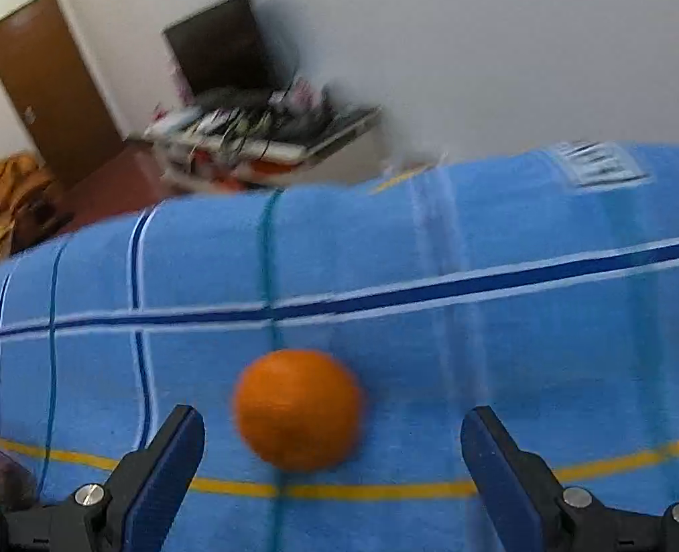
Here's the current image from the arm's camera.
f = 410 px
[request] I want to know how far the orange located at (297,408) is from the camera.
[A] 4.7 cm [B] 2.8 cm [C] 13.2 cm [D] 7.9 cm
[reply] C
[request] What's the range from the camera to the spot at pixel (257,544)?
[A] 27.2 cm [B] 13.0 cm [C] 6.2 cm
[reply] B
[request] I want to know how far the spot at pixel (305,533) is from the camera.
[A] 26.3 cm [B] 13.0 cm [C] 53.2 cm
[reply] B
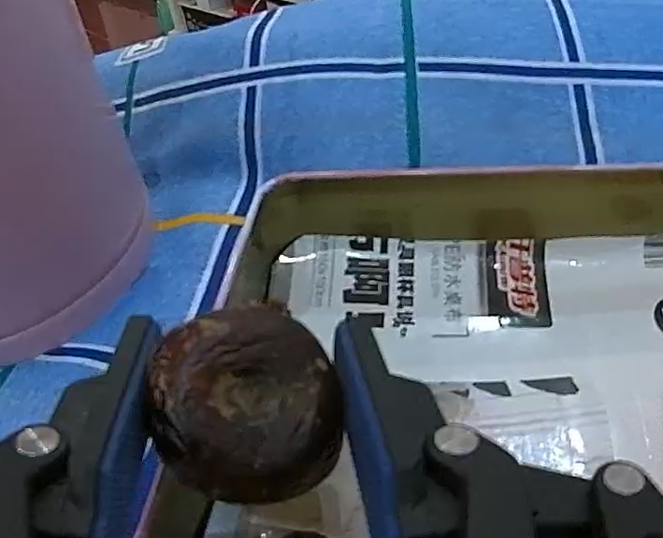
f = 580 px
[request] I want to know how far the dark brown fruit located at (245,405) is from the camera.
[A] 21.3 cm [B] 9.8 cm
[reply] B
[request] What's the range from the camera to the spot at pixel (119,151)?
[A] 22.4 cm [B] 38.0 cm [C] 64.8 cm [D] 13.1 cm
[reply] A
[request] I want to know how far the spot at pixel (504,356) is from the camera.
[A] 8.9 cm [B] 18.3 cm
[reply] B
